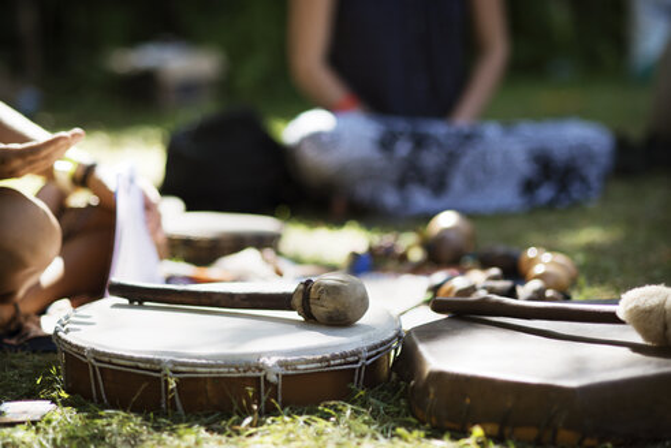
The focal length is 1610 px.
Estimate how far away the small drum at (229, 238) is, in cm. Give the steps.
Edges: (166, 235), (281, 235)
Actual size ~ 19.1 cm
Size in pixels = 281 - 166 = 115 px
Depth = focal length * actual size / size in pixels = 1610 * 19.1 / 115 = 267.4 cm
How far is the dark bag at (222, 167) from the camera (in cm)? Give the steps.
Edges: (161, 187), (299, 187)
Actual size ~ 27.7 cm
Size in pixels = 299 - 161 = 138 px
Depth = focal length * actual size / size in pixels = 1610 * 27.7 / 138 = 323.2 cm
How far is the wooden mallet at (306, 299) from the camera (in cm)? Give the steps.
Edges: (110, 295), (368, 295)
Actual size ~ 32.7 cm
Size in pixels = 368 - 110 = 258 px
Depth = focal length * actual size / size in pixels = 1610 * 32.7 / 258 = 204.1 cm
